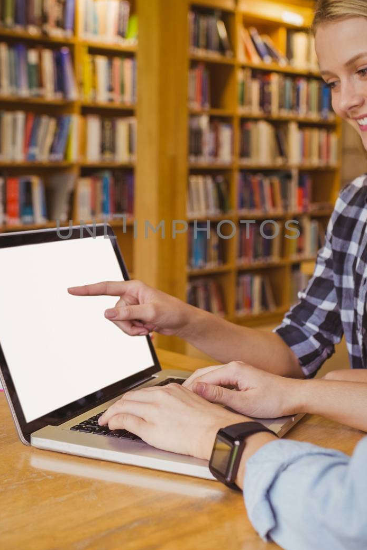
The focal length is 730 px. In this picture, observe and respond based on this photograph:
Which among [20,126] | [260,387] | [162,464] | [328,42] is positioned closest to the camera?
[162,464]

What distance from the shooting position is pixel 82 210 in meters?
4.31

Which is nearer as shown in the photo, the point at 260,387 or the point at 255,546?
the point at 255,546

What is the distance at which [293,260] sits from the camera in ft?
18.2

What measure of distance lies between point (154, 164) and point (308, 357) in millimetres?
2139

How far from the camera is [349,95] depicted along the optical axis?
1437mm

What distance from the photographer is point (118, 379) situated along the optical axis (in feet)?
3.74

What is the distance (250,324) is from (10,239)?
14.1ft

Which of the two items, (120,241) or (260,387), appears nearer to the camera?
(260,387)

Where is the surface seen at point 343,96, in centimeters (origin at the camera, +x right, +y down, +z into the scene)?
(32, -36, 145)

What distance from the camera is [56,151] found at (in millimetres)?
4188

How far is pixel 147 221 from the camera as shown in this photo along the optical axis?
352 cm

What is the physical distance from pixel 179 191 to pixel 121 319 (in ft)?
8.19

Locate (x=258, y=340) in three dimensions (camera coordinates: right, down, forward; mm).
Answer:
(139, 121, 1362)

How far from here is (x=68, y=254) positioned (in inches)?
44.1

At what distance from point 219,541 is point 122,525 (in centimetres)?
10

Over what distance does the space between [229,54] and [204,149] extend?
71 centimetres

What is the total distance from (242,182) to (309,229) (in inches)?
33.1

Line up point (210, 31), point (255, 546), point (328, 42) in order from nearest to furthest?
point (255, 546) → point (328, 42) → point (210, 31)

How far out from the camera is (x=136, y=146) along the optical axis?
349cm

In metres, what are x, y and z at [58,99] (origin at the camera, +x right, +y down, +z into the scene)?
(-0.71, -1.01, 4.10)

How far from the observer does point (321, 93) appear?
18.8ft
